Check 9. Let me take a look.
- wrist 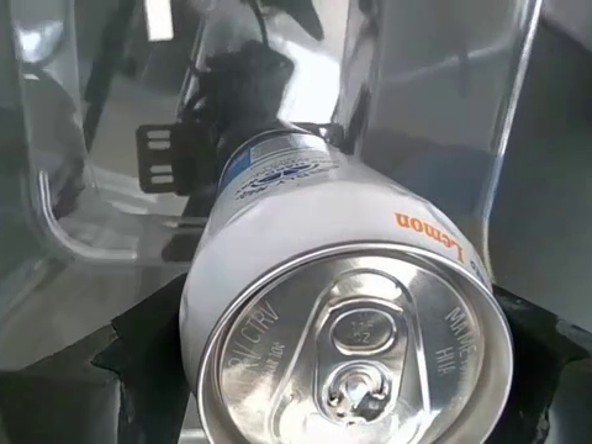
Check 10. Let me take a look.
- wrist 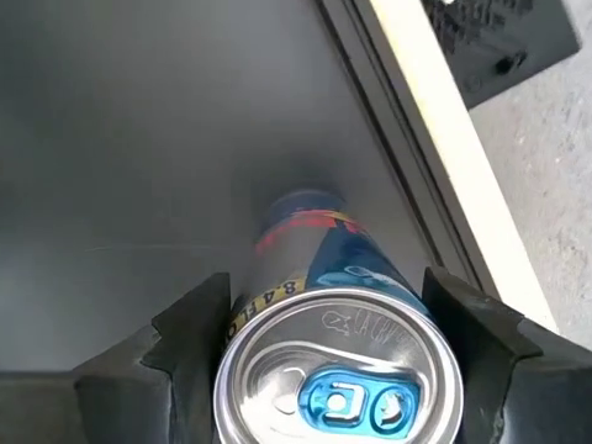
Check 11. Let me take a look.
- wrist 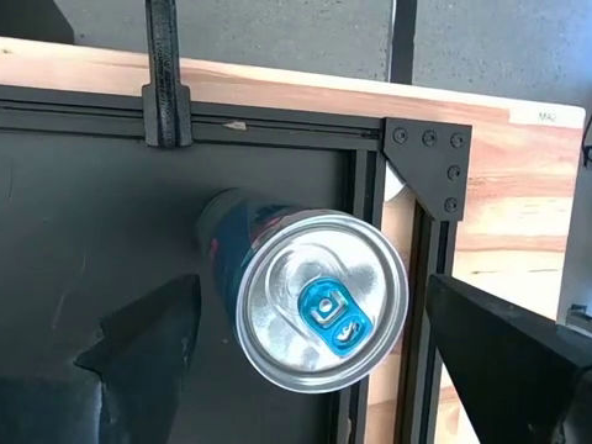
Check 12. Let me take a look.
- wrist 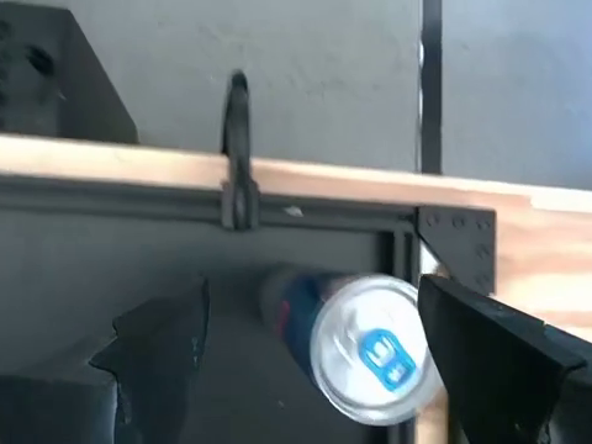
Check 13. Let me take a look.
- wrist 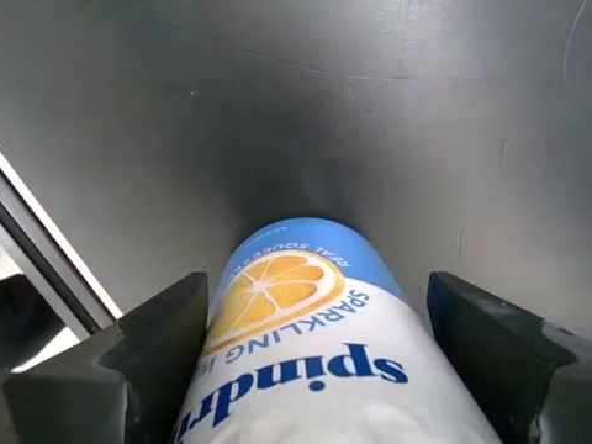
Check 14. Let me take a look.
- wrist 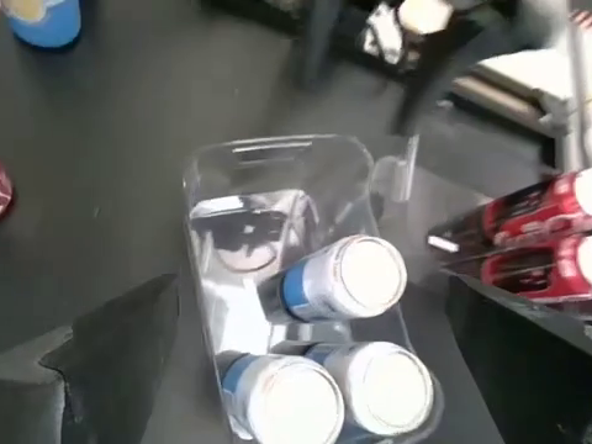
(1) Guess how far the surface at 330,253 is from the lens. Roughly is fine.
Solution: 32 cm
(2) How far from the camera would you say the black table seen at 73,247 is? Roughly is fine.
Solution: 35 cm
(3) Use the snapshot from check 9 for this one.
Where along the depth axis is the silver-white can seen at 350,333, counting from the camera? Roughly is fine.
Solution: 7 cm
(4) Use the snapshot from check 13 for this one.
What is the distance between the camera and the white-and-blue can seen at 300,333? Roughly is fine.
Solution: 8 cm
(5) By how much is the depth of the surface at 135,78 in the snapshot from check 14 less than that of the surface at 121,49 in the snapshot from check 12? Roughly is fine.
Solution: 65 cm
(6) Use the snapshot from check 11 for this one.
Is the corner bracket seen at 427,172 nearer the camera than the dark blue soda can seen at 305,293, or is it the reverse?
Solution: the dark blue soda can
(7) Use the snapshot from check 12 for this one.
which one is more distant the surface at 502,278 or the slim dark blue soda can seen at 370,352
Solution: the surface at 502,278
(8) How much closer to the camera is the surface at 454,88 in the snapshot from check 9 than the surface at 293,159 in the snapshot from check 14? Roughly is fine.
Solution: 19 cm
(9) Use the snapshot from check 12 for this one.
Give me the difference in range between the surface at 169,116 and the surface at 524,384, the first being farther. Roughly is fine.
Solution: 101 cm
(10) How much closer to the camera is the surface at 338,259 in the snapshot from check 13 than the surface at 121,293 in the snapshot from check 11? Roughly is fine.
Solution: 11 cm
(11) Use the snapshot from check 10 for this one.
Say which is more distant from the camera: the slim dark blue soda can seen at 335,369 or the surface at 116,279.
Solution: the surface at 116,279
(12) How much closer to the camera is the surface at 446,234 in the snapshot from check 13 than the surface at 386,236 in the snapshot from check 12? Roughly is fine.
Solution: 13 cm
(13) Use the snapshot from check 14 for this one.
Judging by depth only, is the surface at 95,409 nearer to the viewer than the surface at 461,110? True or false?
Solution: true
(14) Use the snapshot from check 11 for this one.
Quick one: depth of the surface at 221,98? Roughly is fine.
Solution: 22 cm
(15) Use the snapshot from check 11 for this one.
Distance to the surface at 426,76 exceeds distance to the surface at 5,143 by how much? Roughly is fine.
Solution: 97 cm
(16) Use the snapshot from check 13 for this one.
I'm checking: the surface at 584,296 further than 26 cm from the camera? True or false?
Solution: false
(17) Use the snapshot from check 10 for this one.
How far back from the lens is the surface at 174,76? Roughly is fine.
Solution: 21 cm
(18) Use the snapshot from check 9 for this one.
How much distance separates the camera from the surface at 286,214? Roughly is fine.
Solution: 7 cm
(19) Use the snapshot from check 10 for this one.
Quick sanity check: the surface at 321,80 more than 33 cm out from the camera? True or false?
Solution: false
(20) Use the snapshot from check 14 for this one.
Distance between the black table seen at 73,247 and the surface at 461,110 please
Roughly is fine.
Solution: 53 cm
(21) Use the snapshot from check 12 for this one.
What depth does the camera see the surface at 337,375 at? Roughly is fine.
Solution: 14 cm
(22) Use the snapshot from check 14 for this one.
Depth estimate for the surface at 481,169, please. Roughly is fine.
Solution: 57 cm
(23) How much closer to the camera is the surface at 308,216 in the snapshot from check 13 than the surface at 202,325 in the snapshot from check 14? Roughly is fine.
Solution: 22 cm
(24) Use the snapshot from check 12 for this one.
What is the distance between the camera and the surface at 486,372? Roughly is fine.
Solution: 8 cm
